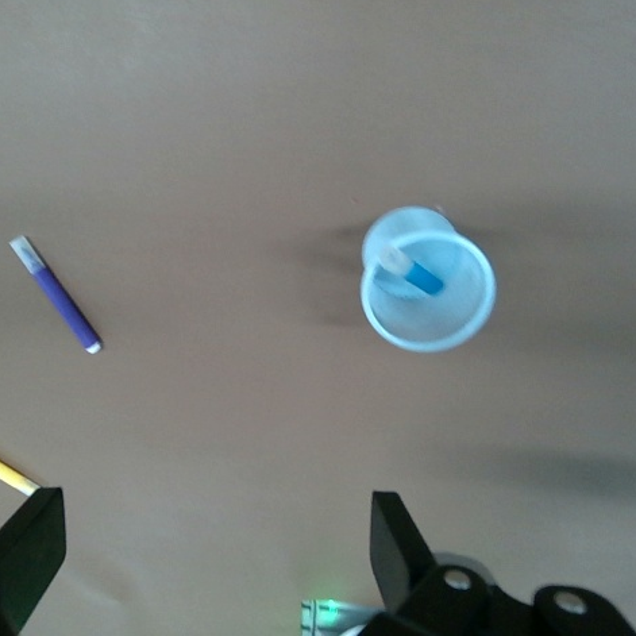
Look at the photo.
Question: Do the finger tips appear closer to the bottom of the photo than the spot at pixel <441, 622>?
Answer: No.

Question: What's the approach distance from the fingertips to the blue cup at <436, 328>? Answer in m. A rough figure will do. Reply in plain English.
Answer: Counting only the direction the gripper points, the blue cup at <436, 328> is ahead of the jaw tips by 0.24 metres.

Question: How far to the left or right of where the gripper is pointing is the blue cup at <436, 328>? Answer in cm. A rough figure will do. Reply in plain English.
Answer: Centering the tool tip on the blue cup at <436, 328> calls for a sideways translation of 15 centimetres right.

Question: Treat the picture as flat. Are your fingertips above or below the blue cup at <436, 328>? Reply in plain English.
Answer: In the picture, the fingertips are below the blue cup at <436, 328>.

